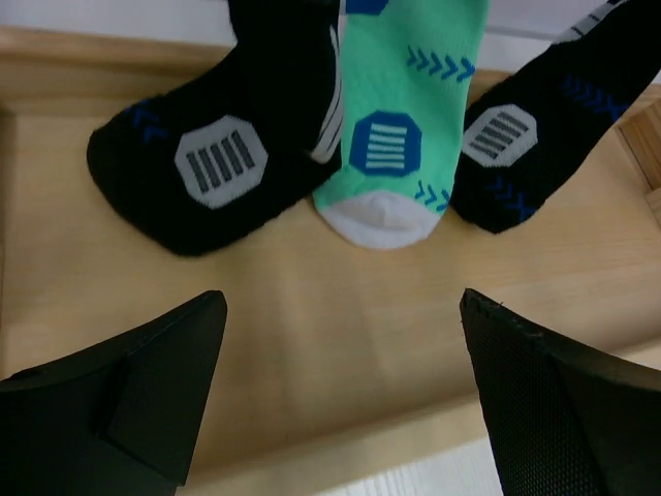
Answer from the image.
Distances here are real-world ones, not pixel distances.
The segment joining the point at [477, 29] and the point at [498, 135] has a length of 8.4 cm.
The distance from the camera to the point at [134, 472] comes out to 8.8 cm.
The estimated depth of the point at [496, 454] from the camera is 11.5 cm.
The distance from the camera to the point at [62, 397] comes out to 6.5 cm.
